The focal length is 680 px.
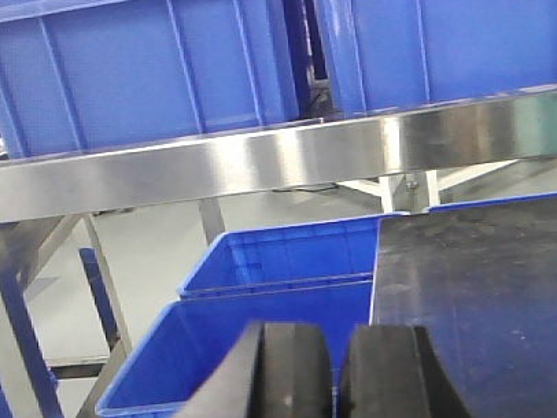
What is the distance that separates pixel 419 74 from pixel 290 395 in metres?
0.622

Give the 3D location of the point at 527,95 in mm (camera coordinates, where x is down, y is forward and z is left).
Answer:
(-105, 616, -229)

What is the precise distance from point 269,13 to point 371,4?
100mm

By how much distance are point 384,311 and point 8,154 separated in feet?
1.561

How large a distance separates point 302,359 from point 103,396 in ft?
2.911

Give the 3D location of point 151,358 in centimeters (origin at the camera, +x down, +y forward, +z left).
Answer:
(22.9, 104.3, 19.3)

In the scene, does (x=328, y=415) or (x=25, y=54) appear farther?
(x=25, y=54)

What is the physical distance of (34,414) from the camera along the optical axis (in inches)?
31.94

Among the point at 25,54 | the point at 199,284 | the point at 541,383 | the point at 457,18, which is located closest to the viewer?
the point at 541,383

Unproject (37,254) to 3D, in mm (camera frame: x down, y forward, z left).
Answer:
(87, 1319, 456)

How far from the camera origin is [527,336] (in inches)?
16.72

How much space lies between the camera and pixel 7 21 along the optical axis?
0.705m

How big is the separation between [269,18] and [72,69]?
0.695 ft

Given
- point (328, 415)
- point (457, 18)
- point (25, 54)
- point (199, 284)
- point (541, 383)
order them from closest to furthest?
point (328, 415), point (541, 383), point (457, 18), point (25, 54), point (199, 284)

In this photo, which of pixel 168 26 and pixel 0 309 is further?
pixel 0 309

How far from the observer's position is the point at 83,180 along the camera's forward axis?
2.317 feet

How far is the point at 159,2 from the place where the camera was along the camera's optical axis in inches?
26.81

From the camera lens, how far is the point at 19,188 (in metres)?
0.717

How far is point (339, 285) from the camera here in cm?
118.2

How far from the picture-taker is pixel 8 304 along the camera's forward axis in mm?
771

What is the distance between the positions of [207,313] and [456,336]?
780mm

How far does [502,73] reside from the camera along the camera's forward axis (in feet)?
2.199

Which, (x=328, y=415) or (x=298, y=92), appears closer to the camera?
(x=328, y=415)
